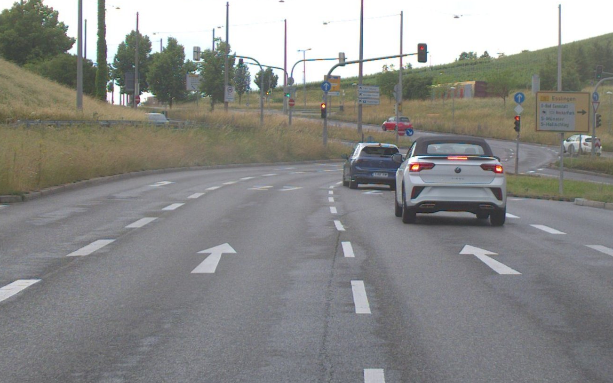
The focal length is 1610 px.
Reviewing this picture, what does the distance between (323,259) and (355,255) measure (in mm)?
891

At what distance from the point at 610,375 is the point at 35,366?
3.52 metres

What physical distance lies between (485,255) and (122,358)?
9.30m

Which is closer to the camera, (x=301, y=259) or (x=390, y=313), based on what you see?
(x=390, y=313)

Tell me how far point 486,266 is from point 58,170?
2189cm

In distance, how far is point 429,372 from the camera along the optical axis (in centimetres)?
976

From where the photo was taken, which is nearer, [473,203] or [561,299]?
[561,299]

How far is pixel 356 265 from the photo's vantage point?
17479mm

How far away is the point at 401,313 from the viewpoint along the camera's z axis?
42.4ft

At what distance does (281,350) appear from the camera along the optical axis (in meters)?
10.7

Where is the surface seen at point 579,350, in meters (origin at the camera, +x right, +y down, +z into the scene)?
(1.83, 1.06, 10.80)

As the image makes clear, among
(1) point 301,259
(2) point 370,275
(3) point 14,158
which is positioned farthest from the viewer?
(3) point 14,158

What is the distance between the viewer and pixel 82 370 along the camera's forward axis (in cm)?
996

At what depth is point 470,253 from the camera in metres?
19.4

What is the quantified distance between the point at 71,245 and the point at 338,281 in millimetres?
5501

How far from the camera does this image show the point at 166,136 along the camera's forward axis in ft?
208

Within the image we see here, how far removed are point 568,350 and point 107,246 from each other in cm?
1032

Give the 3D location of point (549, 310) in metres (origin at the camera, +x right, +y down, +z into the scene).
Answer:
(2.00, 0.98, 13.33)

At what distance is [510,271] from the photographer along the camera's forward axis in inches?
667

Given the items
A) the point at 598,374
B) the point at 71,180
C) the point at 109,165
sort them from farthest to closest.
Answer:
the point at 109,165
the point at 71,180
the point at 598,374

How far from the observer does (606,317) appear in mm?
12754

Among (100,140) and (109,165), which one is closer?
(109,165)

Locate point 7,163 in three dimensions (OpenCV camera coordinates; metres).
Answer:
(-6.30, -0.57, 34.01)
